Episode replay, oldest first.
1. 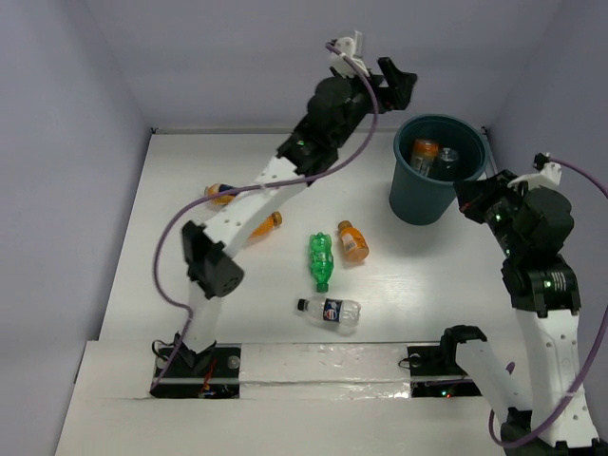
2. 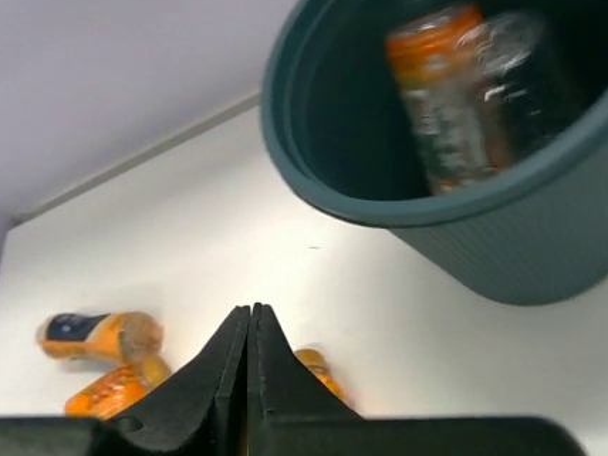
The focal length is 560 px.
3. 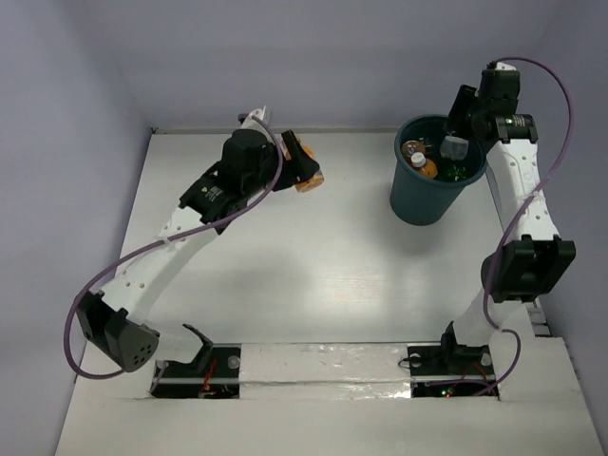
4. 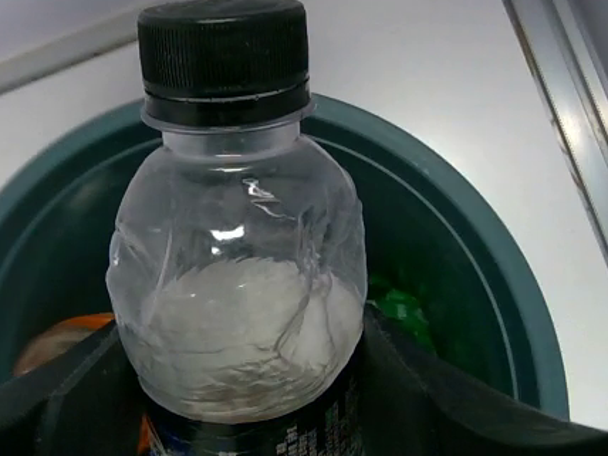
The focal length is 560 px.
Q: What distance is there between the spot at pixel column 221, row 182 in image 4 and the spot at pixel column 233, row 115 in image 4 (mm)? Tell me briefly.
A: About 12 mm apart.
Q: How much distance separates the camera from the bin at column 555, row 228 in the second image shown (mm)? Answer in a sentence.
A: It's about 313 mm away.
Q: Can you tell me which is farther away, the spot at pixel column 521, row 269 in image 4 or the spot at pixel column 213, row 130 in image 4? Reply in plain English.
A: Looks like the spot at pixel column 521, row 269 in image 4.
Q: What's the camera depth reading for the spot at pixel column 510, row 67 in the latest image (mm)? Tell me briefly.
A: Somewhere near 450 mm.
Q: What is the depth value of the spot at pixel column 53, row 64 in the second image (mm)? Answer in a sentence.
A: The depth is 731 mm.
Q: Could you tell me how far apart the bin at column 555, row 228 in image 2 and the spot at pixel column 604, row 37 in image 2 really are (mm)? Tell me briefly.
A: Approximately 139 mm.
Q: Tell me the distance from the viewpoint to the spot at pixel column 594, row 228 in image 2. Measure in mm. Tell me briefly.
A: Somewhere near 338 mm.
